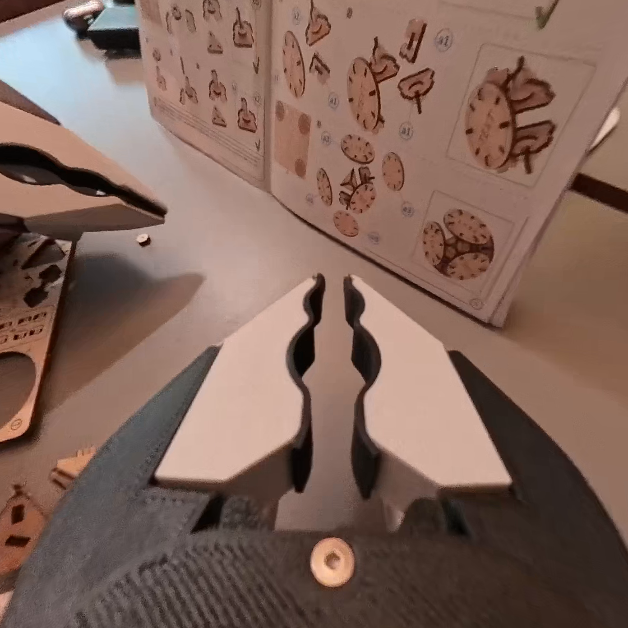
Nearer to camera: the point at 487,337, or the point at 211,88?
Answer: the point at 487,337
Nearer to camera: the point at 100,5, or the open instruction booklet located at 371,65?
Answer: the open instruction booklet located at 371,65
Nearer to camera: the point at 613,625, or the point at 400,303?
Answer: the point at 613,625
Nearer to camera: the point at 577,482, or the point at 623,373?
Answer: the point at 577,482
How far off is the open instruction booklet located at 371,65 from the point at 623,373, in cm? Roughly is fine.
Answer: around 19 centimetres
